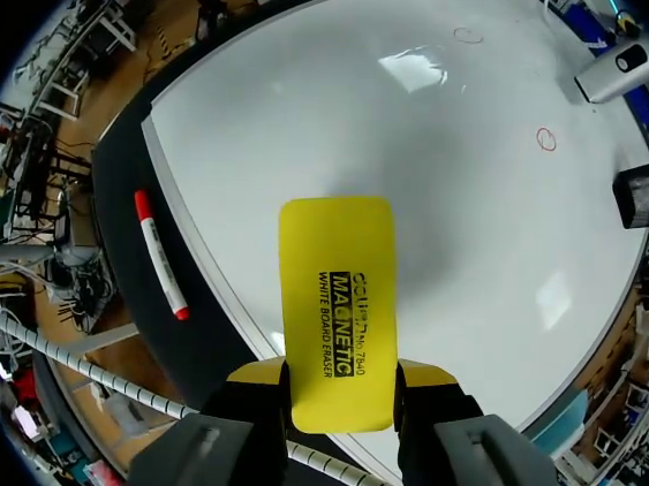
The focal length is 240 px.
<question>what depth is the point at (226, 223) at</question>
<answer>Close to 19 cm.</answer>
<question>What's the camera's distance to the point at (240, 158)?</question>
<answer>About 19 cm.</answer>
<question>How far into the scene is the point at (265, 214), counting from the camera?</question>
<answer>19 cm from the camera.</answer>
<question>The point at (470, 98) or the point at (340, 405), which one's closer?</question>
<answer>The nearer one is the point at (340, 405).</answer>
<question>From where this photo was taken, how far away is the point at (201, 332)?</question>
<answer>I'd say 19 cm.</answer>
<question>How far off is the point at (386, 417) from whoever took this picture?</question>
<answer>Looks like 8 cm.</answer>
